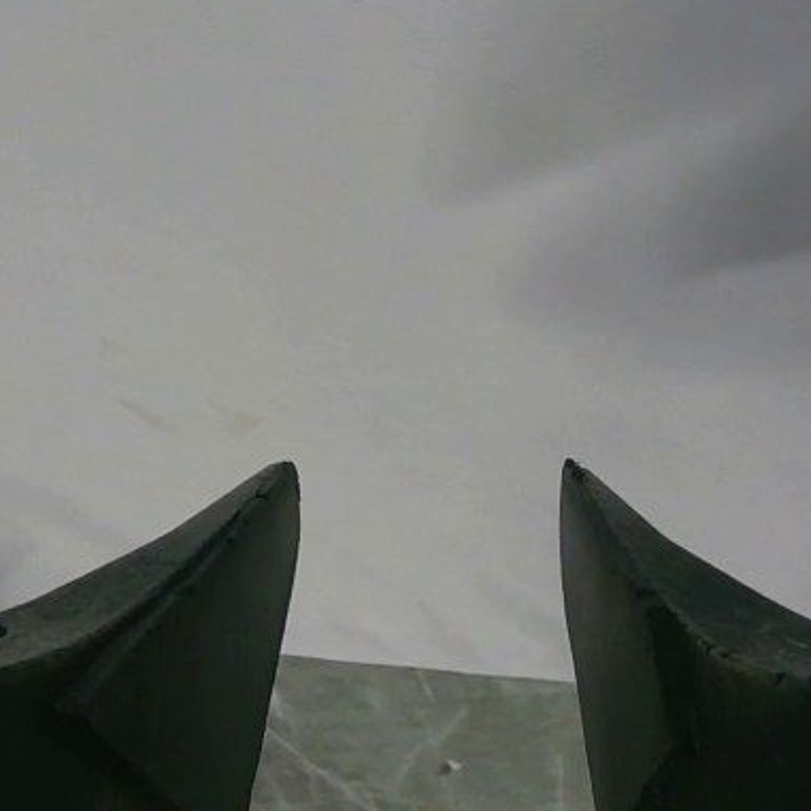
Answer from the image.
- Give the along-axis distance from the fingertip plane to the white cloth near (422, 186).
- That'd be 6.2 cm.
